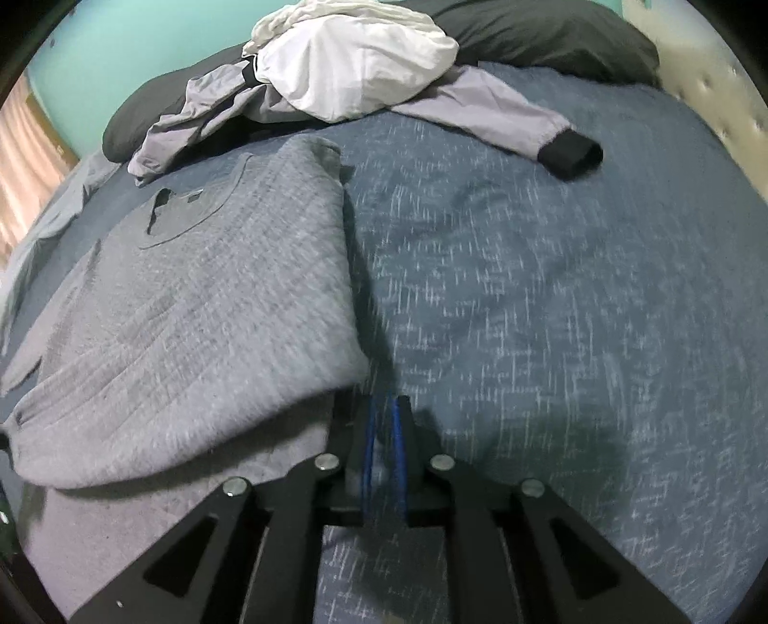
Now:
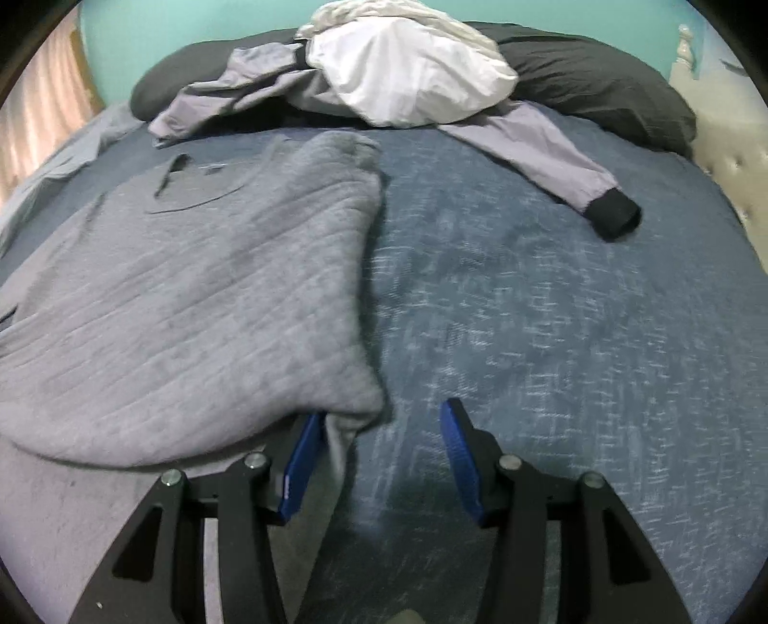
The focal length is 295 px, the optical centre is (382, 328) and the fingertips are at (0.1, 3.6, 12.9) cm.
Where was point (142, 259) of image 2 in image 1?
[145, 291]
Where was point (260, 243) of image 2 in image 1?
[240, 254]
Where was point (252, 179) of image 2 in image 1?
[227, 198]
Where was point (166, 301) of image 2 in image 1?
[172, 322]
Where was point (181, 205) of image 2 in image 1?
[170, 235]
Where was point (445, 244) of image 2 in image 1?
[397, 218]
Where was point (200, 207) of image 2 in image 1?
[187, 233]
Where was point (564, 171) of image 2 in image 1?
[512, 124]
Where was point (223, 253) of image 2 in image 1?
[212, 270]
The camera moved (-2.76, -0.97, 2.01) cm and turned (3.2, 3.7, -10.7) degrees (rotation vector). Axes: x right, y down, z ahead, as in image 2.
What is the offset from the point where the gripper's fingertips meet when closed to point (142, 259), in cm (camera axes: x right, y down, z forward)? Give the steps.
In image 1: (145, 291)
Lens distortion: too large to triangulate
Depth ≈ 16.3 cm
Right of the camera ≈ -18.1 cm
Down from the camera ≈ -5.2 cm
Offset = (right, down, depth) − fingertips = (-18.1, -5.2, 16.3) − (0.1, 3.6, 12.9) = (-18.2, -8.8, 3.4) cm
Is that point where the fingertips would close? no
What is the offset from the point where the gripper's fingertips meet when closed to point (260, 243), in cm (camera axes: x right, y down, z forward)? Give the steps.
In image 1: (240, 254)
Lens distortion: too large to triangulate
Depth ≈ 15.3 cm
Right of the camera ≈ -6.9 cm
Down from the camera ≈ -4.9 cm
Offset = (right, down, depth) − fingertips = (-6.9, -4.9, 15.3) − (0.1, 3.6, 12.9) = (-7.0, -8.5, 2.4) cm
Is that point where the fingertips would close? no
